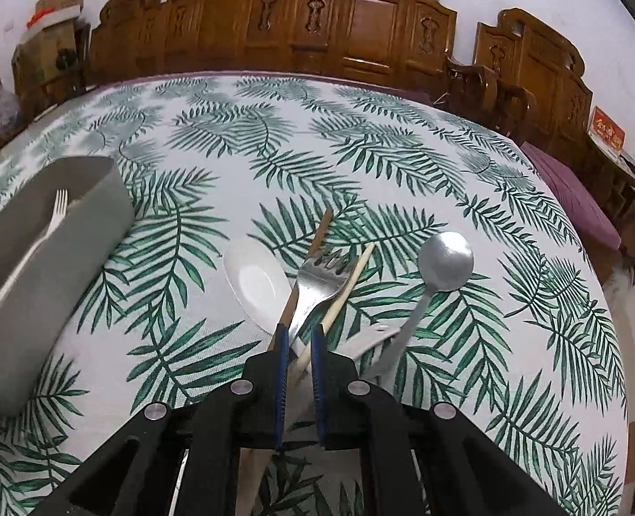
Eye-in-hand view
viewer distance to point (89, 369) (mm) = 113
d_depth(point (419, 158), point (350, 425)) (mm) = 244
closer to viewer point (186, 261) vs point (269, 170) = point (186, 261)
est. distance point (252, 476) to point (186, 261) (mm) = 139
